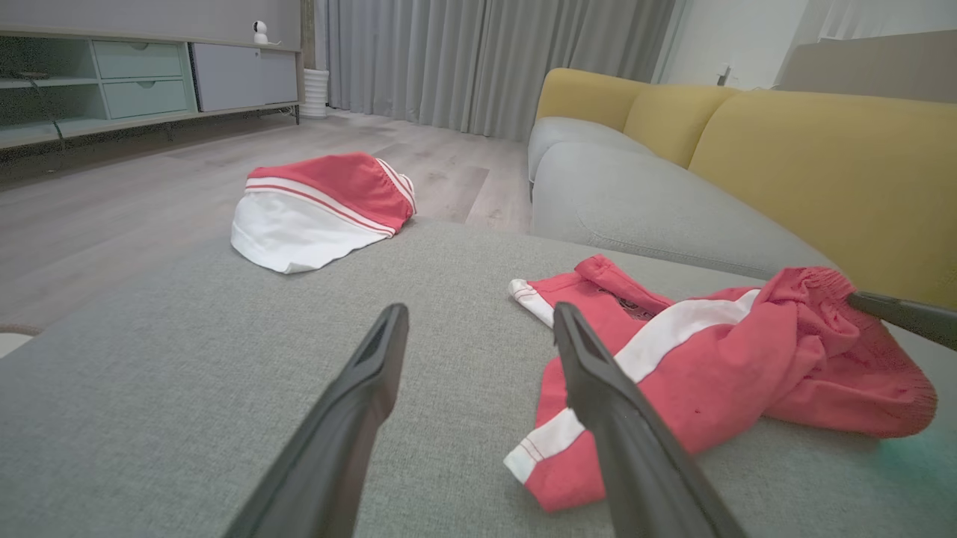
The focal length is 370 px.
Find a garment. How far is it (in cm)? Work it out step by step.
Pixel: (327, 204)
Edge pixels: (232, 228), (413, 196)
Span in the image = sqrt((413 - 232)^2 + (228 - 196)^2) = 184 px
Physical span ≈ 19.5 cm
Distance from the camera = focal length * physical span / span in the image = 370 * 19.5 / 184 = 39.2 cm
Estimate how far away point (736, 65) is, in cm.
185.6
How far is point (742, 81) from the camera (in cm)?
177.1
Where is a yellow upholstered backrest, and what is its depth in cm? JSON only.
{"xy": [839, 161], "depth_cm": 78.7}
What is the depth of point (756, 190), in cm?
105.7
